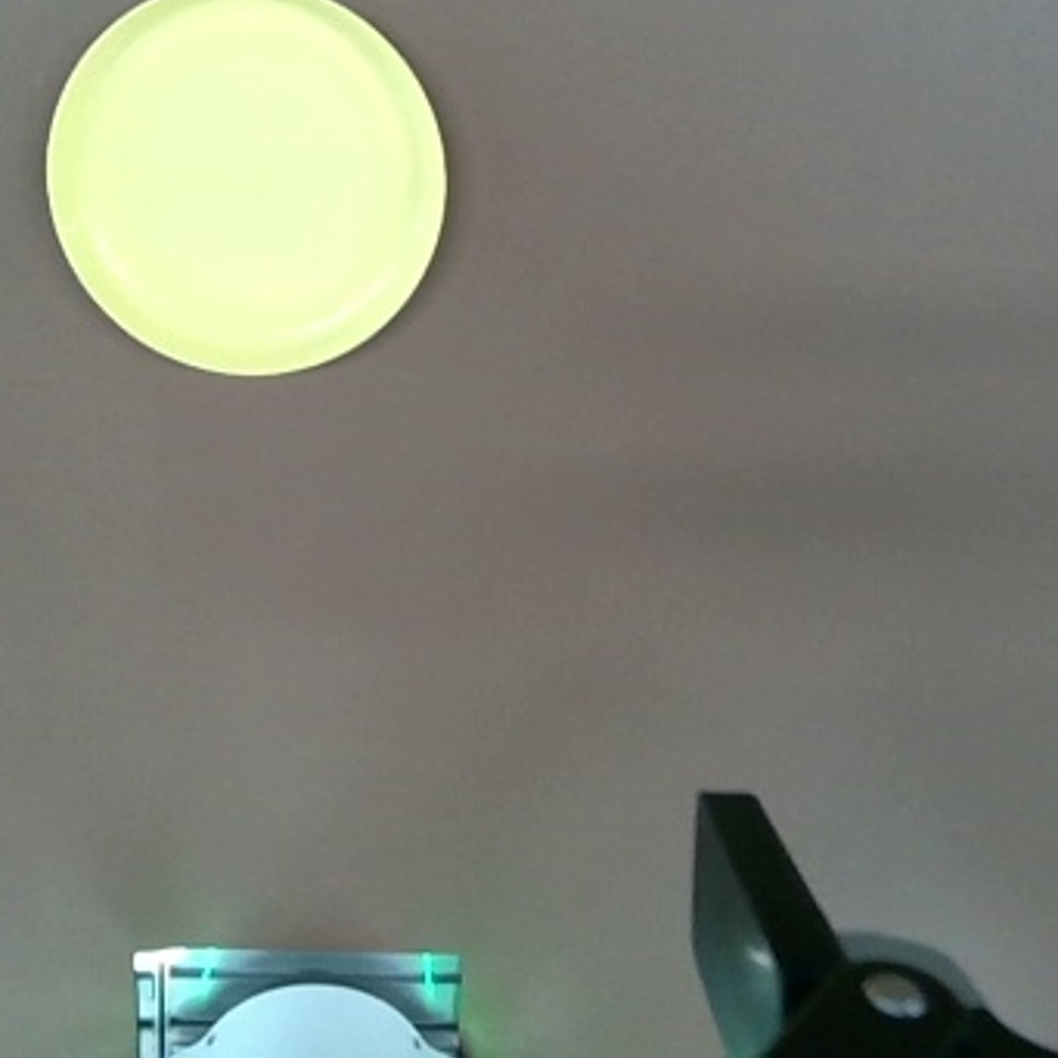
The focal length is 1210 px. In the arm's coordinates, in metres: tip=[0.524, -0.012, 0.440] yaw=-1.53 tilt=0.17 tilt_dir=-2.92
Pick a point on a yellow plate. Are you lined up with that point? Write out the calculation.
Yellow plate: at (243, 153)
Where the gripper would land: (372, 256)
Error right in the picture ≈ -0.060 m
Error up in the picture ≈ 0.050 m
Picture right, in the arm's axes = (cos(yaw), sin(yaw)) = (cos(-1.53), sin(-1.53)) = (0.041, -0.999)
Picture up, in the arm's axes = (-sin(yaw), cos(yaw)) = (0.999, 0.041)
Move = error right · picture right + error up · picture up = -0.060 · (0.041, -0.999) + 0.050 · (0.999, 0.041) = (0.047, 0.062) m
Goal = tip + move = (0.524, -0.012) + (0.047, 0.062) = (0.571, 0.050) m
Length of the move = √(0.047² + 0.062²) = 0.078 m
Lined up (within 0.02 m)? 0.078 ≥ 0.02, so no
